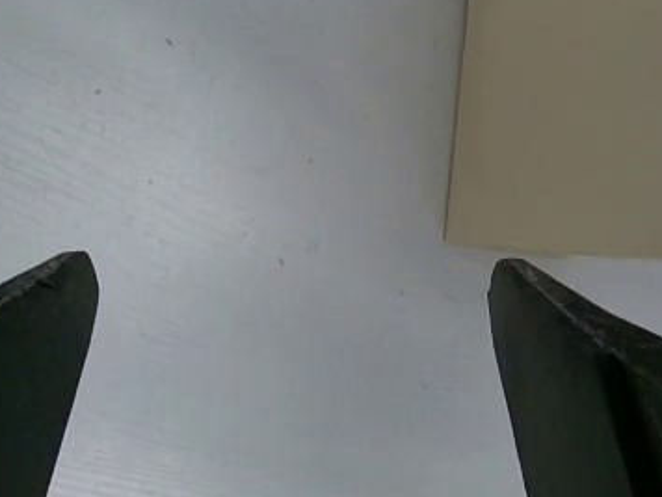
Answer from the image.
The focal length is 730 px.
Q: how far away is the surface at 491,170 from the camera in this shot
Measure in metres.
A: Approximately 0.41m.
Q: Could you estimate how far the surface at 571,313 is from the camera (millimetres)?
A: Approximately 109mm.
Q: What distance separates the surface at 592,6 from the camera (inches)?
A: Approximately 14in.
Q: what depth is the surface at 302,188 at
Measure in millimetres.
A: Approximately 383mm.
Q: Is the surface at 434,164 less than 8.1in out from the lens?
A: Nope.
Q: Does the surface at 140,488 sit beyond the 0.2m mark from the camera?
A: Yep.
